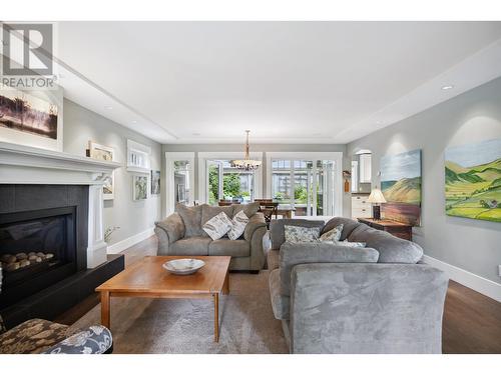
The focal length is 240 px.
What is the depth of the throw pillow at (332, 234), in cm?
259.4
